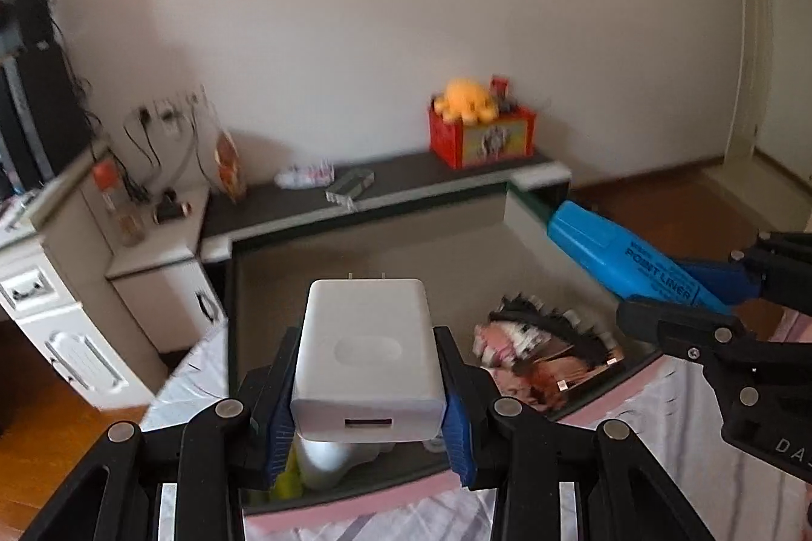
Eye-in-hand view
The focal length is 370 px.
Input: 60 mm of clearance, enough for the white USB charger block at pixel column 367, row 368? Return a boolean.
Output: True
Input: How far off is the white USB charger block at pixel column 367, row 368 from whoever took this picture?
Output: 9.0 cm
